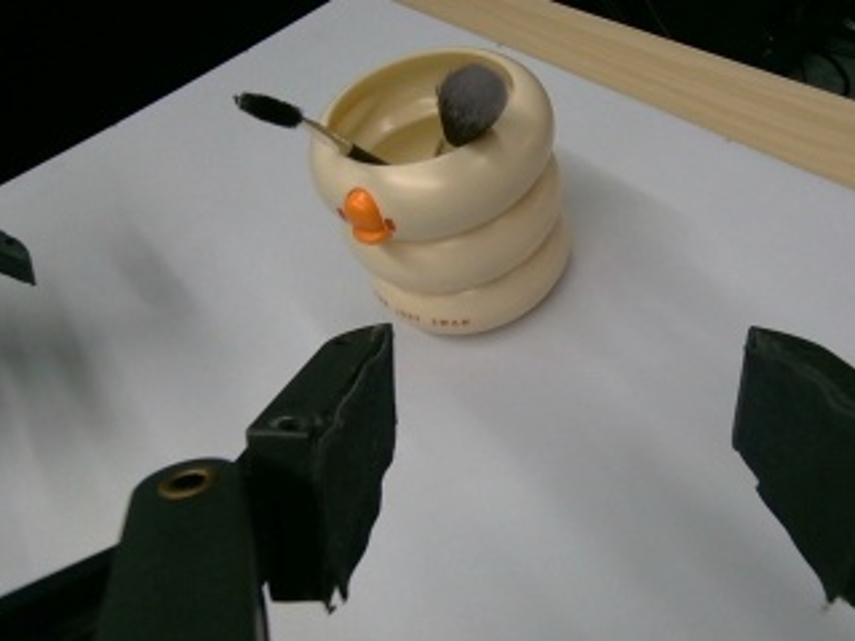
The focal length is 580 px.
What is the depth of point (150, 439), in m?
0.286
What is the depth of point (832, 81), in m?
1.492
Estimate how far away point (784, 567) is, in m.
0.202
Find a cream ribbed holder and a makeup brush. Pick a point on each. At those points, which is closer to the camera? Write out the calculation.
Cream ribbed holder: pixel (452, 217), depth: about 21.6 cm
Makeup brush: pixel (474, 89), depth: about 18.7 cm
Compare the depths: 18.7 < 21.6
Closer to the camera: makeup brush
